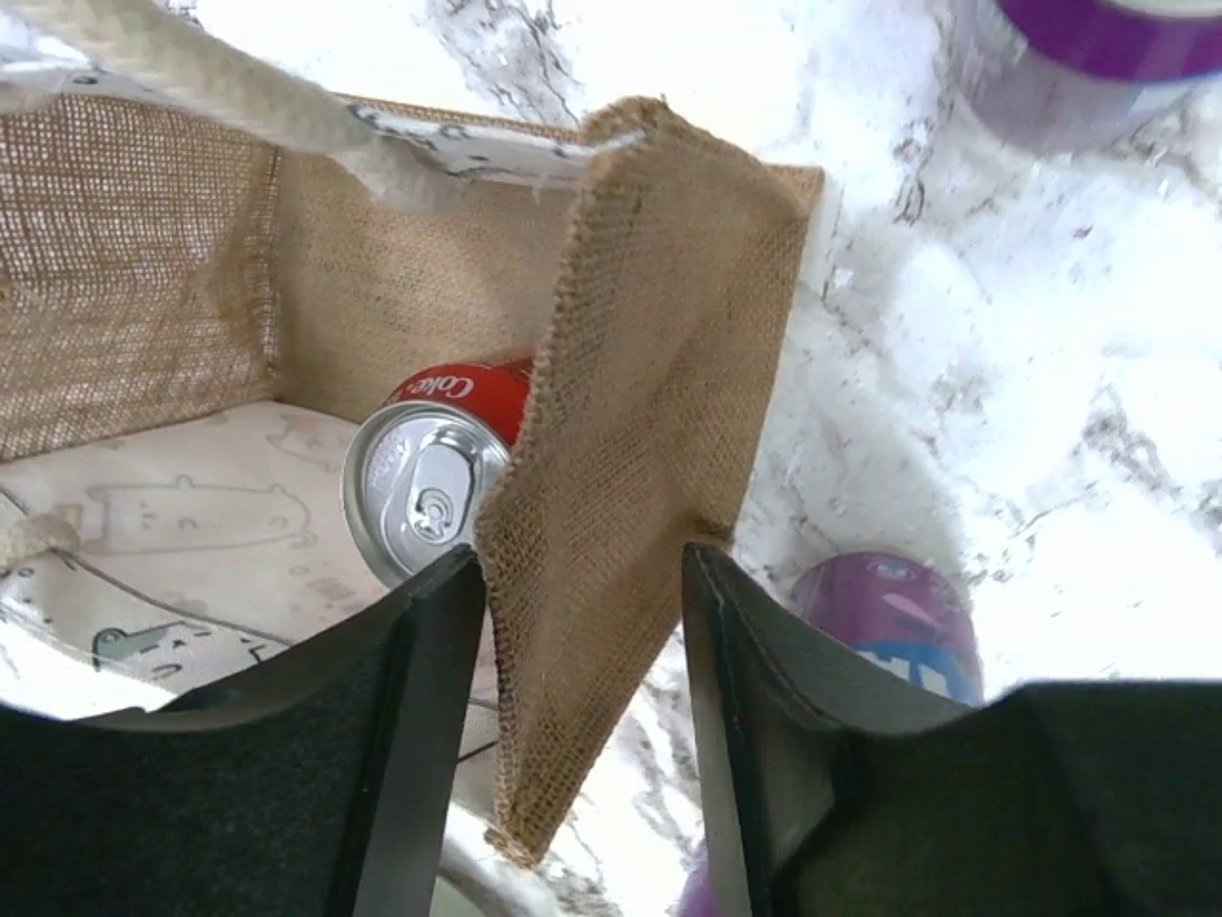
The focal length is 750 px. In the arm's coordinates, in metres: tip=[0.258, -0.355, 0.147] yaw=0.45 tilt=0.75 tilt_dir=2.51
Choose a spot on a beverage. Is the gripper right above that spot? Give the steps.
Beverage: pixel (422, 463)
Where the gripper would land: (581, 561)
Offset right in the image ≈ -0.046 m
Offset up in the image ≈ 0.013 m
Image right, in the arm's axes = (cos(yaw), sin(yaw)) = (cos(0.45), sin(0.45)) = (0.900, 0.435)
Image up, in the arm's axes = (-sin(yaw), cos(yaw)) = (-0.435, 0.900)
Move = offset right * image right + offset up * image up = -0.046 * (0.900, 0.435) + 0.013 * (-0.435, 0.900) = (-0.047, -0.008) m
New position = tip + move = (0.258, -0.355) + (-0.047, -0.008) = (0.211, -0.363) m
Length of the move = sqrt((-0.047)^2 + (-0.008)^2) = 0.048 m
Lined up (within 0.02 m)? 0.048 >= 0.02, so no
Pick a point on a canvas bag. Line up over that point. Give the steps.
Canvas bag: pixel (197, 268)
Where the gripper would land: (581, 561)
Offset right in the image ≈ -0.189 m
Offset up in the image ≈ 0.062 m
Image right, in the arm's axes = (cos(yaw), sin(yaw)) = (cos(0.45), sin(0.45)) = (0.900, 0.435)
Image up, in the arm's axes = (-sin(yaw), cos(yaw)) = (-0.435, 0.900)
Move = offset right * image right + offset up * image up = -0.189 * (0.900, 0.435) + 0.062 * (-0.435, 0.900) = (-0.197, -0.026) m
New position = tip + move = (0.258, -0.355) + (-0.197, -0.026) = (0.061, -0.381) m
Length of the move = sqrt((-0.197)^2 + (-0.026)^2) = 0.199 m
Lined up already (within 0.02 m)? 0.199 >= 0.02, so no
